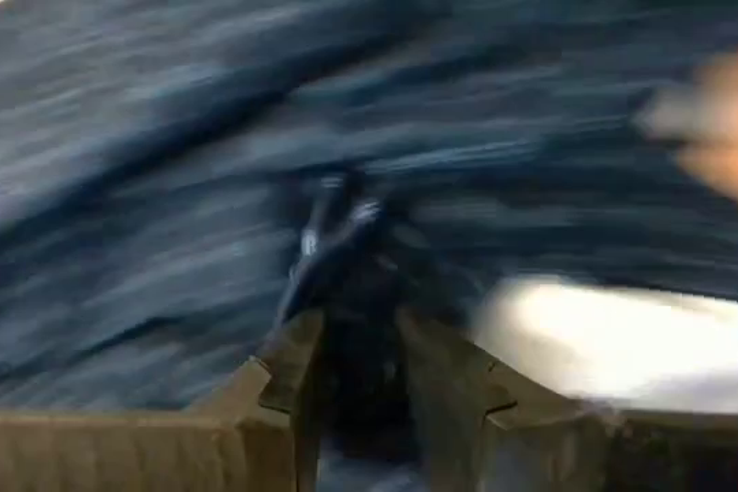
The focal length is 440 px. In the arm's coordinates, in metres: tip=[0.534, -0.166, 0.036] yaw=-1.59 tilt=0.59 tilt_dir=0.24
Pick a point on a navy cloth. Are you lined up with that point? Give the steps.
Navy cloth: pixel (119, 131)
Where the gripper would land: (366, 327)
Gap right in the image ≈ -0.067 m
Gap up in the image ≈ 0.055 m
Image right, in the arm's axes = (cos(yaw), sin(yaw)) = (cos(-1.59), sin(-1.59)) = (-0.019, -1.000)
Image up, in the arm's axes = (-sin(yaw), cos(yaw)) = (1.000, -0.019)
Move = gap right * image right + gap up * image up = -0.067 * (-0.019, -1.000) + 0.055 * (1.000, -0.019) = (0.056, 0.066) m
New position = tip + move = (0.534, -0.166) + (0.056, 0.066) = (0.590, -0.100) m
Length of the move = sqrt(0.056^2 + 0.066^2) = 0.087 m
Lined up (within 0.02 m)? 0.087 >= 0.02, so no
